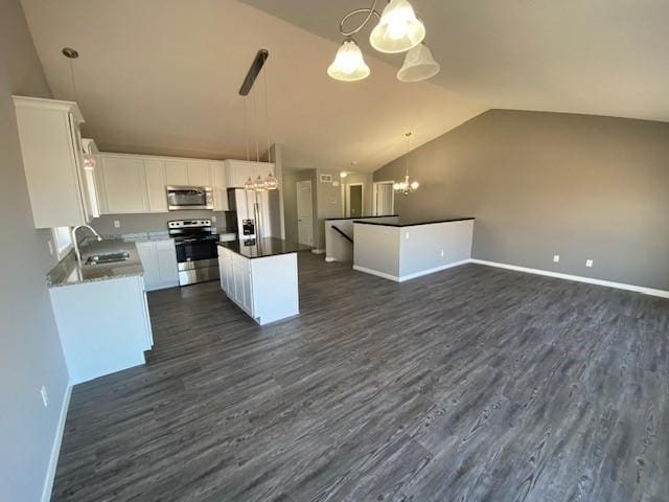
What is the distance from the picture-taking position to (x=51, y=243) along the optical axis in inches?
102

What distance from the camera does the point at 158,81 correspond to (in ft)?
11.5

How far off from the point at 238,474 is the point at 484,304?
3741 mm

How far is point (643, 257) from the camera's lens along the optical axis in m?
4.50

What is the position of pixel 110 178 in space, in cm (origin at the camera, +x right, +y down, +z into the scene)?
(-365, -118, 450)

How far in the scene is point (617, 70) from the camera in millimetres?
2580

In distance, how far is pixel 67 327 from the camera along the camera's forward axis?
2408mm

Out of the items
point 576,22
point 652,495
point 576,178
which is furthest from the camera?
point 576,178

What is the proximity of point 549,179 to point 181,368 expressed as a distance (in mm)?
6764

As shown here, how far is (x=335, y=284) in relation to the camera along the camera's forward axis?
5.12m

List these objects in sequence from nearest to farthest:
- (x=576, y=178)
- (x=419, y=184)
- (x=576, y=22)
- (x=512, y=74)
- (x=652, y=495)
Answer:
(x=652, y=495) → (x=576, y=22) → (x=512, y=74) → (x=576, y=178) → (x=419, y=184)

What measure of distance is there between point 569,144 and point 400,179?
12.9 feet

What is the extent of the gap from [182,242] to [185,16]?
3358 millimetres

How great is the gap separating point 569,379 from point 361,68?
3.01 meters

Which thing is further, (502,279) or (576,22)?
(502,279)

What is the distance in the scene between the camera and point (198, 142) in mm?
5199

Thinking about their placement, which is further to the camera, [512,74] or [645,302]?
[645,302]

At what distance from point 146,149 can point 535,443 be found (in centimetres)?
653

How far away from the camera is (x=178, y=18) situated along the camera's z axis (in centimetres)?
279

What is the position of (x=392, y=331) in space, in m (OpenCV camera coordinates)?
(0.70, 0.96, 3.33)

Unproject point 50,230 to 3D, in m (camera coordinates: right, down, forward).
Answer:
(-2.61, -0.19, 2.54)

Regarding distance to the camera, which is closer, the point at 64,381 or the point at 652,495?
the point at 652,495

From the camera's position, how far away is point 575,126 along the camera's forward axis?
4.97m
